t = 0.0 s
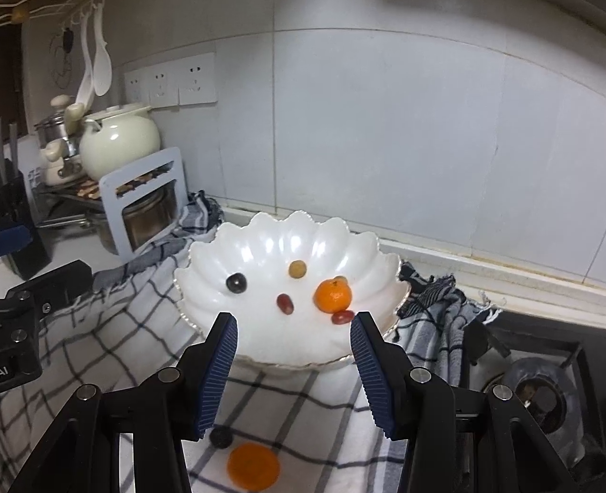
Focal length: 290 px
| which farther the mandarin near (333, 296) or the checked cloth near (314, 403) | The mandarin |
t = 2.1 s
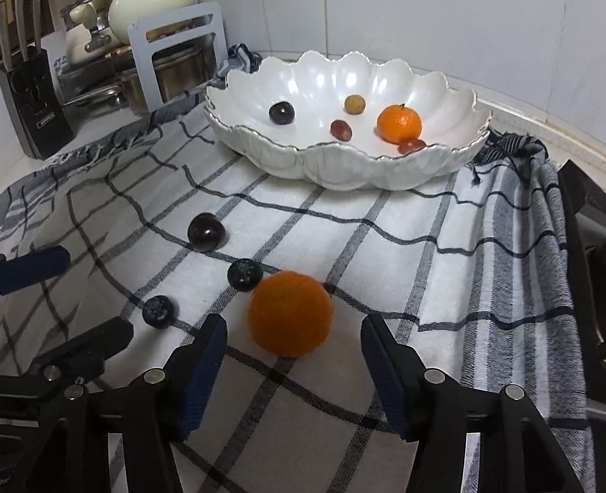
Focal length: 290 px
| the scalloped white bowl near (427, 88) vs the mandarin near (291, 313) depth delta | 17 cm |
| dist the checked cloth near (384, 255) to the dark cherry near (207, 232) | 12 cm |
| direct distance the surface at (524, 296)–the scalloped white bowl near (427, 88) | 28 cm |
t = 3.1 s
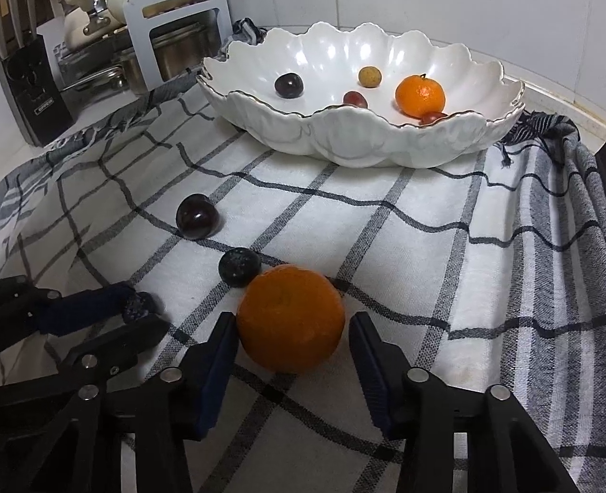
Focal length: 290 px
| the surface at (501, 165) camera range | 20 cm |
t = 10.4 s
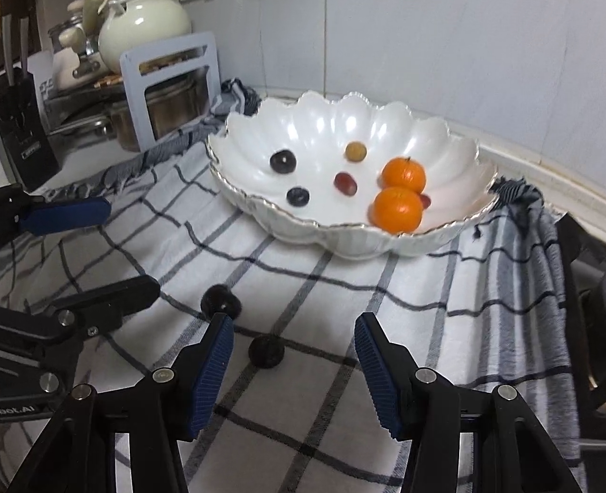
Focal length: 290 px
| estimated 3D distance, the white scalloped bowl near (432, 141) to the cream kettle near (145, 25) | 43 cm |
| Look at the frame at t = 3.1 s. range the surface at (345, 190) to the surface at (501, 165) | 14 cm |
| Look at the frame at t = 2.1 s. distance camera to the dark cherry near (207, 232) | 19 cm |
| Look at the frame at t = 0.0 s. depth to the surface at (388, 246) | 45 cm |
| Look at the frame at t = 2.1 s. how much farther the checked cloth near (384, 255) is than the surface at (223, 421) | 6 cm |
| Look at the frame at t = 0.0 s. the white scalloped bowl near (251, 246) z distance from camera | 44 cm |
